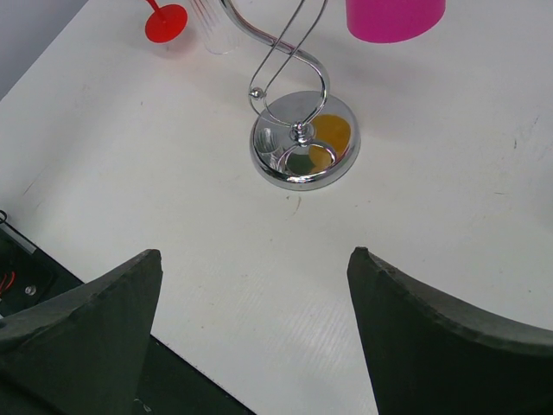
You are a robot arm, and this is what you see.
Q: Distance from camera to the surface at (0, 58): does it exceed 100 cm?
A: no
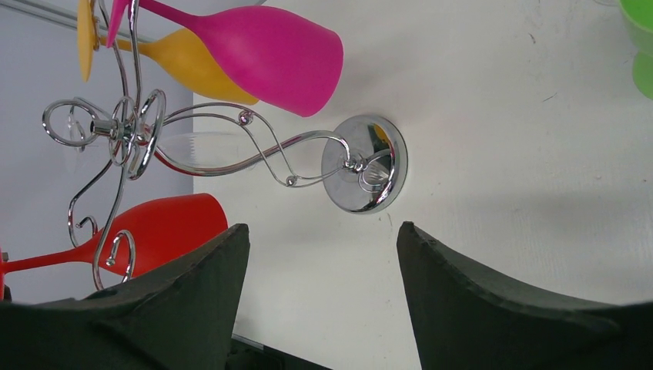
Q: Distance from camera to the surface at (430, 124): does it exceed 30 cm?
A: yes
